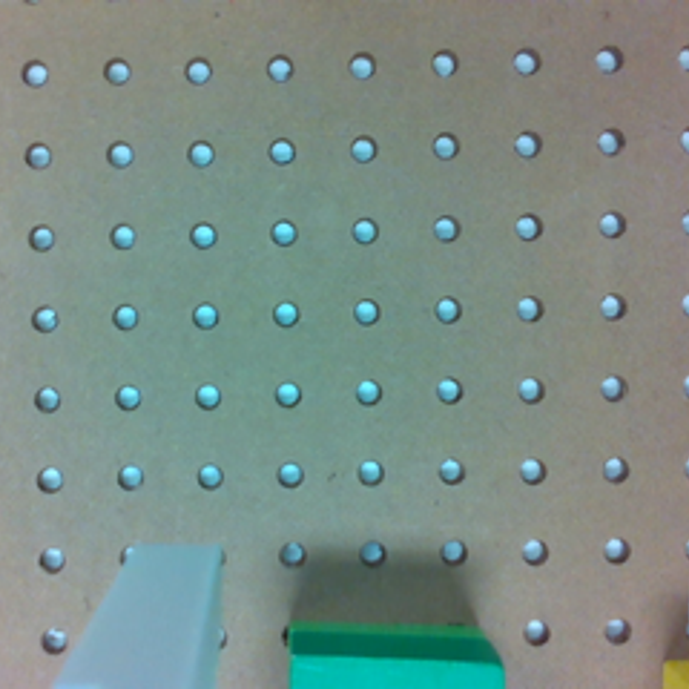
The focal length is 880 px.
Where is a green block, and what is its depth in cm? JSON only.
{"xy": [386, 655], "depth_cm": 24.9}
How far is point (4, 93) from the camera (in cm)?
27.3
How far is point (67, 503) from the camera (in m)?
0.275
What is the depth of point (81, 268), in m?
0.274
